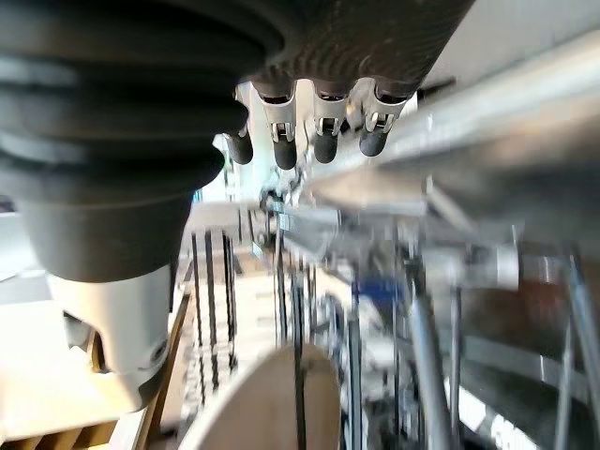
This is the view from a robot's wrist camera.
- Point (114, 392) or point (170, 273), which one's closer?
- point (170, 273)
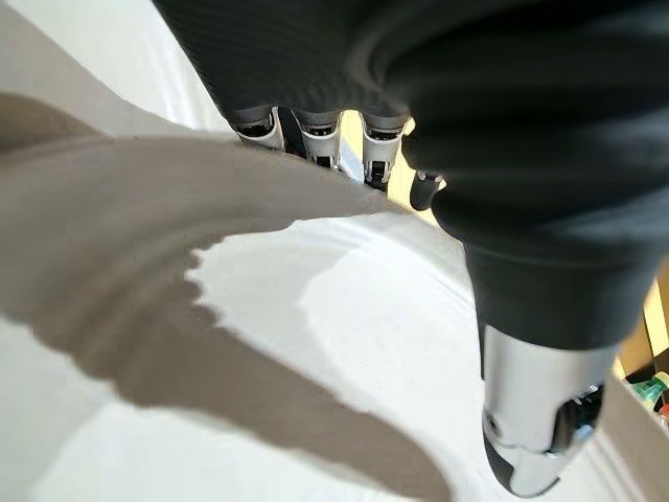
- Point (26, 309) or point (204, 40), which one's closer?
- point (204, 40)
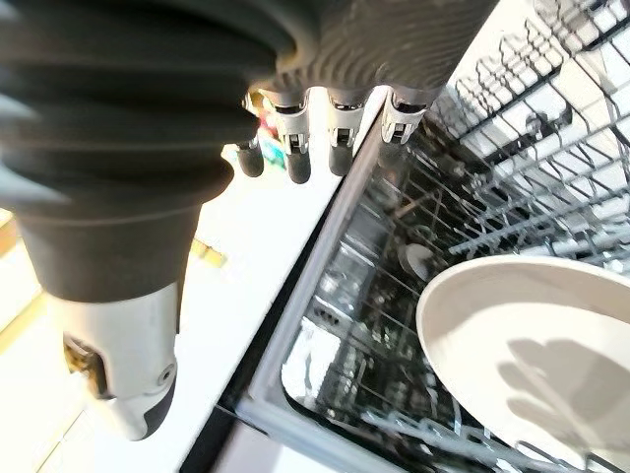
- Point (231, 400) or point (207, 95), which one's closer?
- point (207, 95)
